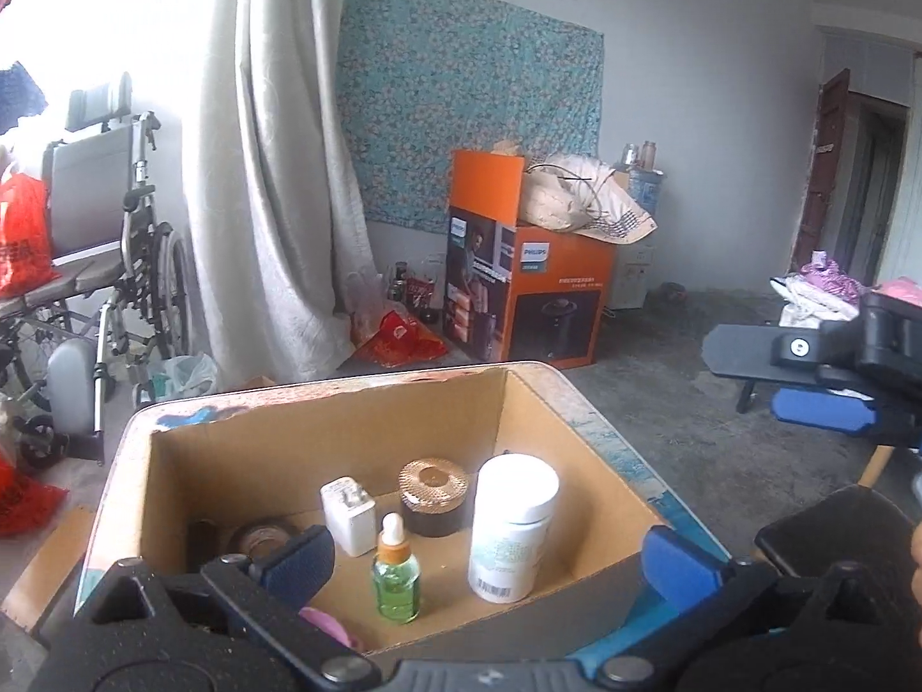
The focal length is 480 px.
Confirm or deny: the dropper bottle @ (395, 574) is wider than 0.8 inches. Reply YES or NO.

YES.

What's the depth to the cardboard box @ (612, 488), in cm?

Relative to the camera, the cardboard box @ (612, 488) sits at a depth of 32.4 centimeters.

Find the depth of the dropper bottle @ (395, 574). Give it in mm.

Measured from the camera, the dropper bottle @ (395, 574) is 301 millimeters away.

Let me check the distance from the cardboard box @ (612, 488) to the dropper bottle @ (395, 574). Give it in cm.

Measured point to point, the cardboard box @ (612, 488) and the dropper bottle @ (395, 574) are 16.0 centimeters apart.

